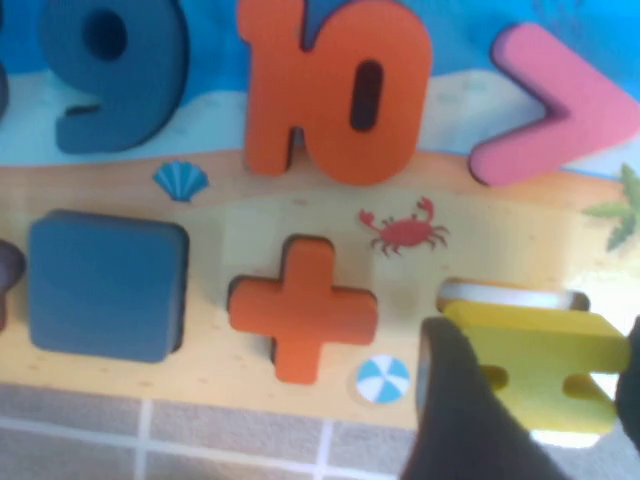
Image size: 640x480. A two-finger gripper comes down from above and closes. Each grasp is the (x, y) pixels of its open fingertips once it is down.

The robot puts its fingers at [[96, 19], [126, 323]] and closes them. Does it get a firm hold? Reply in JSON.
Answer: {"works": false, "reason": "finger_hits_object"}

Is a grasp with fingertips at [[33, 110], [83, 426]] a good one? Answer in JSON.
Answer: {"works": true}

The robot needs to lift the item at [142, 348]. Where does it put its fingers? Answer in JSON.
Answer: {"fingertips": [[119, 414], [140, 141]]}

